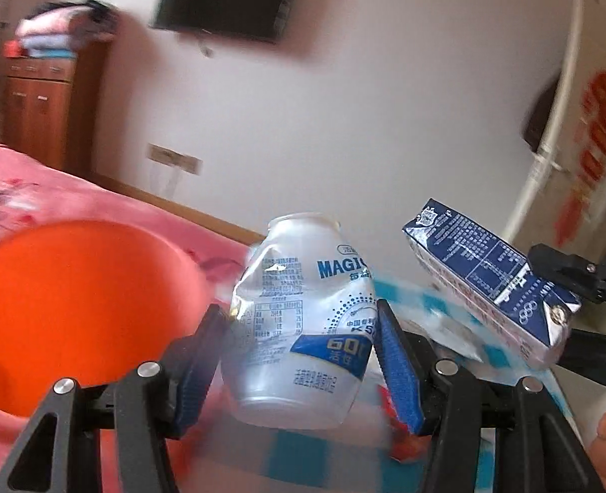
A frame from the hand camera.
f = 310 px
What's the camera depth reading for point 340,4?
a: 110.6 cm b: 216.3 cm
a
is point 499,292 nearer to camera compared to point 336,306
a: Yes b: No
b
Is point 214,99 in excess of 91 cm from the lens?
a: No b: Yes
b
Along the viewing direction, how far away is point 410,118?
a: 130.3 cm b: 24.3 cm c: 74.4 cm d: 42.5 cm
a
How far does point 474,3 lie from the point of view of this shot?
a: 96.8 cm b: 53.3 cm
a
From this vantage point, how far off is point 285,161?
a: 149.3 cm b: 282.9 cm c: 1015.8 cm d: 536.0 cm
a
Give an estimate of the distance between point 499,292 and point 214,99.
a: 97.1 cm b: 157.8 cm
b
